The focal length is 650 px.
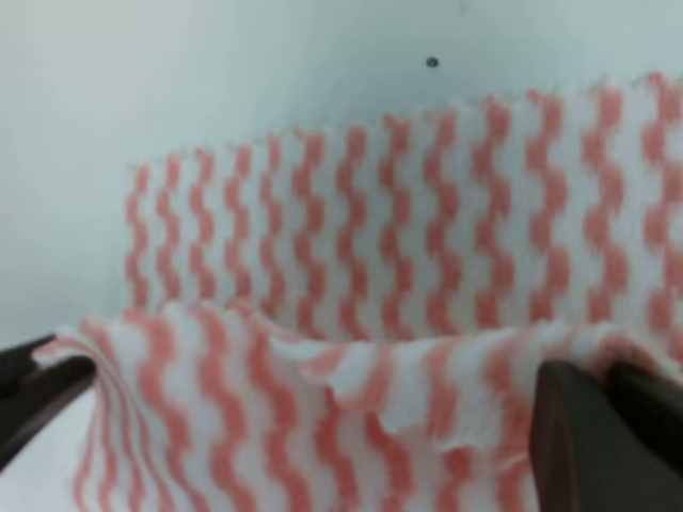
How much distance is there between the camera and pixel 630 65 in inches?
6.77

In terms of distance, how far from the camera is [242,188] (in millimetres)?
212

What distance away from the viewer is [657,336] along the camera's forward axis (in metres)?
0.158

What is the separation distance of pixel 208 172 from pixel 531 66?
0.350 feet

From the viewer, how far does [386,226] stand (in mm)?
189

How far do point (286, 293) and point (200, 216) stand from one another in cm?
4.4

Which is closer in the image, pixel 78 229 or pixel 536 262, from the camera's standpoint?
pixel 536 262

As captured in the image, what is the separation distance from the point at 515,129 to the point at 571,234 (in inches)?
1.29

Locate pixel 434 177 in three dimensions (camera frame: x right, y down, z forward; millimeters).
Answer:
(30, -28, 185)

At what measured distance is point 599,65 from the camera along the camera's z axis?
0.175 meters

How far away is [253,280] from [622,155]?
0.363ft

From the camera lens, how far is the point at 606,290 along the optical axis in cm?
16.3

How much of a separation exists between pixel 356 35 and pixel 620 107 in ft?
0.274

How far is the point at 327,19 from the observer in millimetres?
213

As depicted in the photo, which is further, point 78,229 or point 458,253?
point 78,229

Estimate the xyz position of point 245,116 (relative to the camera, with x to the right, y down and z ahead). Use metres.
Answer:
(-0.028, -0.054, 0.221)

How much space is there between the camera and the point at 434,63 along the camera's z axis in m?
0.196

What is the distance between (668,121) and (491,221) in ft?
0.160

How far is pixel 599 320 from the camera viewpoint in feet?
0.535

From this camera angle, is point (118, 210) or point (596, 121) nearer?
point (596, 121)

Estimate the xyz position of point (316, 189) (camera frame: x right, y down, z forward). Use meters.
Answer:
(-0.004, -0.027, 0.200)
